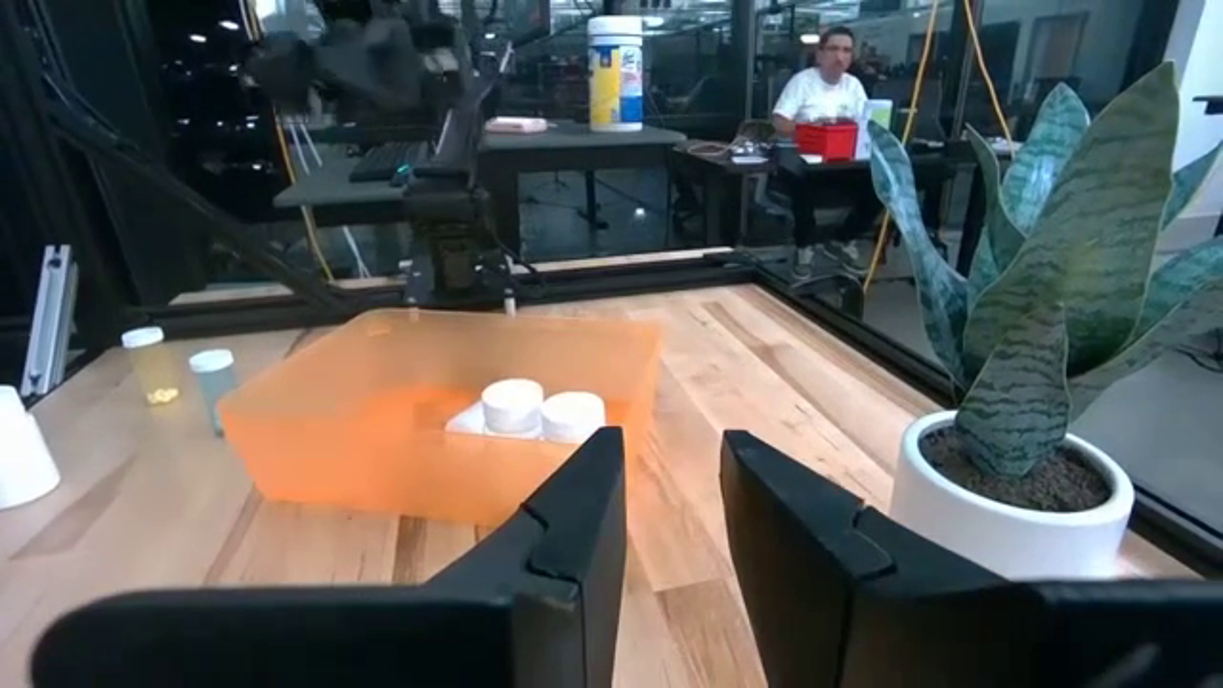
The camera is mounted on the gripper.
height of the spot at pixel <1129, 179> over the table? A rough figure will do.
8 inches
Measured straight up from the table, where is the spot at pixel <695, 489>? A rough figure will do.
0 inches
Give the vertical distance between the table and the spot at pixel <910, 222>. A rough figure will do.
7 inches
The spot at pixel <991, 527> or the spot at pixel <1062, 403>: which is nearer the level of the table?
the spot at pixel <991, 527>
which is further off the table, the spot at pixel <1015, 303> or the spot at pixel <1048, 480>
the spot at pixel <1015, 303>
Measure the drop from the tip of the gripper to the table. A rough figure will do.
7 inches
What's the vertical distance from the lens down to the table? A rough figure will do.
10 inches
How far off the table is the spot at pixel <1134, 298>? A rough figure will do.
7 inches
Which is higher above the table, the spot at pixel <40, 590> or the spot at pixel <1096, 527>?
the spot at pixel <1096, 527>
